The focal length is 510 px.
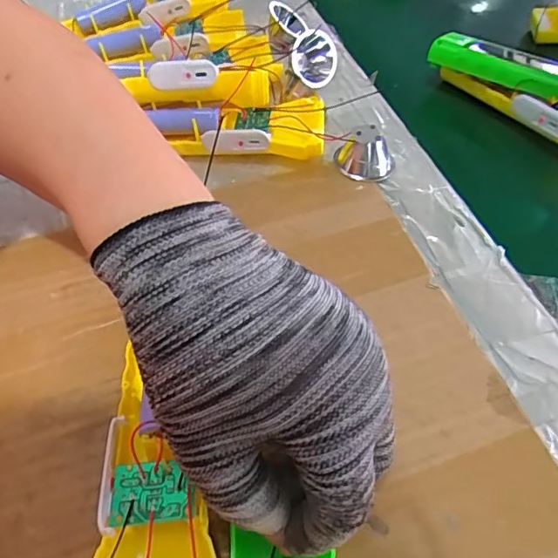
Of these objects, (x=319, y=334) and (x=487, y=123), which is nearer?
(x=319, y=334)

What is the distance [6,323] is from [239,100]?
21.5 cm

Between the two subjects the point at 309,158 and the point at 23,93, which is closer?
the point at 23,93

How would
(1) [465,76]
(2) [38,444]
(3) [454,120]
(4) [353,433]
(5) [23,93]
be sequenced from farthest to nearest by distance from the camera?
(3) [454,120], (1) [465,76], (2) [38,444], (5) [23,93], (4) [353,433]

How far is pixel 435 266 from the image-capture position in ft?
1.027

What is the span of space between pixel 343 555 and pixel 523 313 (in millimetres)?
170

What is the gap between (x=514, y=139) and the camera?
399 millimetres

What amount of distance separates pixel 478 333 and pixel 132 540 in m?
0.205

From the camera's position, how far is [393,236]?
0.322 m

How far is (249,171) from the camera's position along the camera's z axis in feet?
1.229

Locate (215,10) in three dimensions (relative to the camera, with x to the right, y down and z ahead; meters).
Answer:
(-0.059, -0.249, 0.471)

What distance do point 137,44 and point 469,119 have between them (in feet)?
0.973

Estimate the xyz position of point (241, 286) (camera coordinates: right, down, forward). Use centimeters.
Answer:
(-1.2, 0.2, 17.1)

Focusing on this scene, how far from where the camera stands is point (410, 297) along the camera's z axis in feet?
0.975

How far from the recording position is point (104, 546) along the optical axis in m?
0.203

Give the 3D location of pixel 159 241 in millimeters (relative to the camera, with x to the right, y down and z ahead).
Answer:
(-41, -13, 175)

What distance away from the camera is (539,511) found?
228 millimetres

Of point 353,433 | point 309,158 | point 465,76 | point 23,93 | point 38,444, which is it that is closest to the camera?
point 353,433

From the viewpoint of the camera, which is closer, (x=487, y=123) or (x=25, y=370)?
(x=25, y=370)

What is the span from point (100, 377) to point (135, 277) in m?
0.124

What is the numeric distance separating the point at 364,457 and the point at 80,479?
15.0cm

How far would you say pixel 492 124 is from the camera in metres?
0.417

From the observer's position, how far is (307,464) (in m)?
0.166
